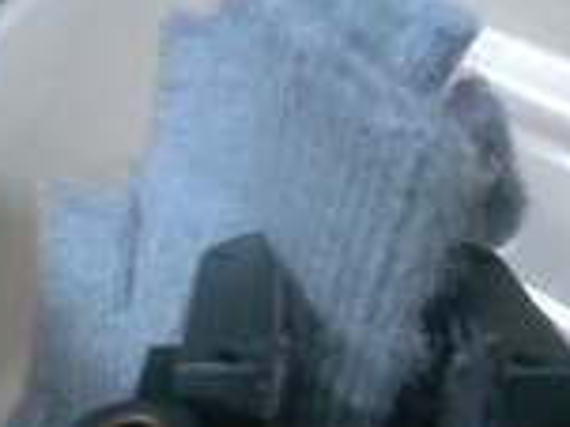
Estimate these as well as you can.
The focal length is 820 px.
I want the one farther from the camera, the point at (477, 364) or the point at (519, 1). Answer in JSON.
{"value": "point at (519, 1)"}
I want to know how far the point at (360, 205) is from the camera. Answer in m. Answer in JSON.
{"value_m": 0.105}
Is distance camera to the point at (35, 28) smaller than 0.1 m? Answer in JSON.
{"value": false}
